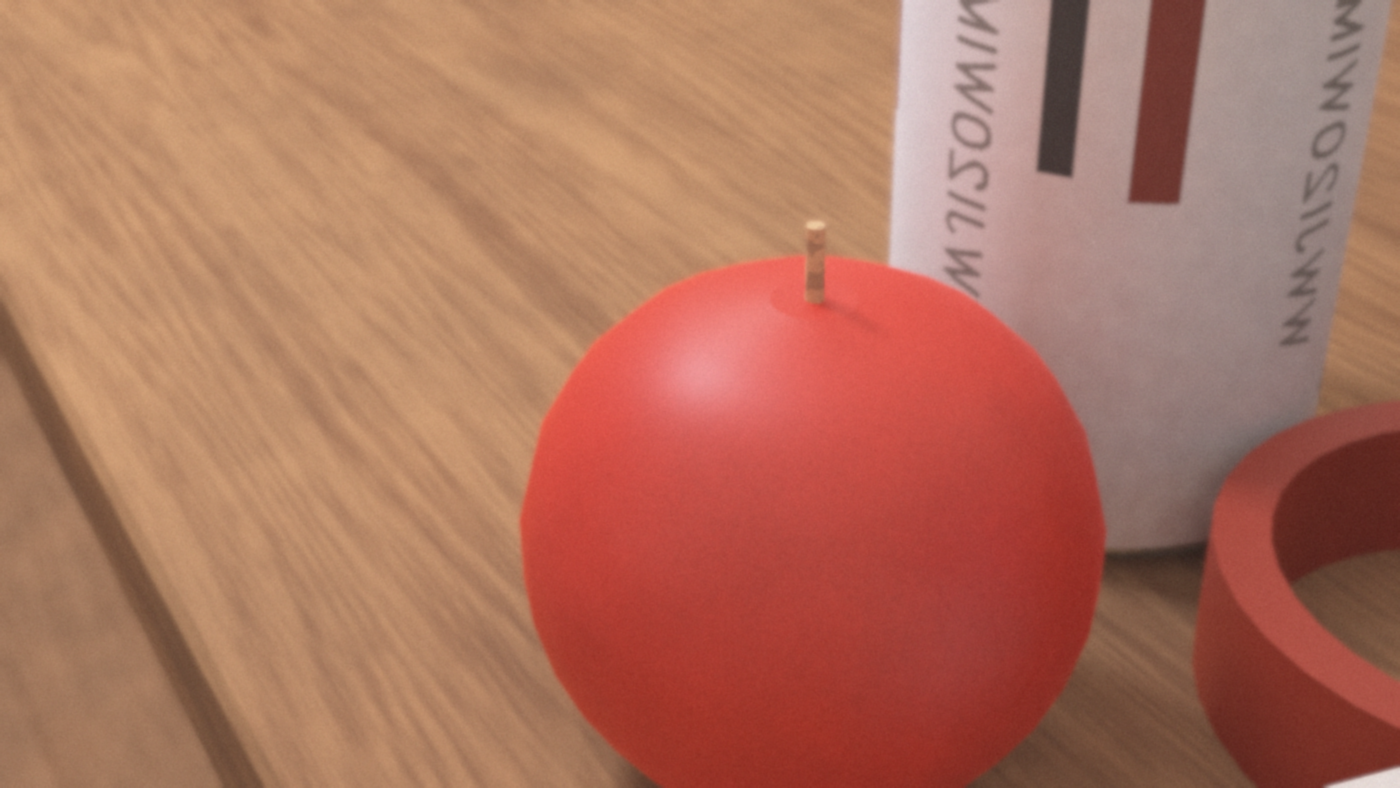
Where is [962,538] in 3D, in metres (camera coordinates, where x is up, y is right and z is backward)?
(-0.017, 0.030, -0.214)

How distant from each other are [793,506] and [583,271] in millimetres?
192

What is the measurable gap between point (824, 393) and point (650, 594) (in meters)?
0.031

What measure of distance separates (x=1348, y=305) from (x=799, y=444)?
0.674 feet

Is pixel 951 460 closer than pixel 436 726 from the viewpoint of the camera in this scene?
Yes

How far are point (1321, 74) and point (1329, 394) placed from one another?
0.332 feet

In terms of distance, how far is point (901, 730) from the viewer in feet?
0.714

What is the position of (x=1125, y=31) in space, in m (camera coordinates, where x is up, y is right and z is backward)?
(0.050, 0.059, -0.254)

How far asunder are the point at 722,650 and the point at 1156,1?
0.357 feet

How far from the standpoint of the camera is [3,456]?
1.838m

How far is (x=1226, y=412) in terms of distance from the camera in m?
0.287

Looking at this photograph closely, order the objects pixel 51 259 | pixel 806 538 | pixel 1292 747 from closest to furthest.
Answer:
pixel 806 538 < pixel 1292 747 < pixel 51 259

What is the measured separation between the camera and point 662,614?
0.216 m

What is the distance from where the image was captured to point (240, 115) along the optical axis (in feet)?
1.553

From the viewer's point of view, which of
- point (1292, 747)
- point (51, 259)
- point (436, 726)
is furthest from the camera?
point (51, 259)

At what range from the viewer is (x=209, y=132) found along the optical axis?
1.523 feet

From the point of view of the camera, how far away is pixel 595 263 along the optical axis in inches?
15.69

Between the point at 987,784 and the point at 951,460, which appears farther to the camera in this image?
the point at 987,784

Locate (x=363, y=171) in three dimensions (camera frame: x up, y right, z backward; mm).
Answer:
(53, -81, -442)

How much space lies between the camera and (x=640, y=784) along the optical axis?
259 millimetres

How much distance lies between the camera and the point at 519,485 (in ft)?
1.065

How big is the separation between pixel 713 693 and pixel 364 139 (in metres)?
0.275
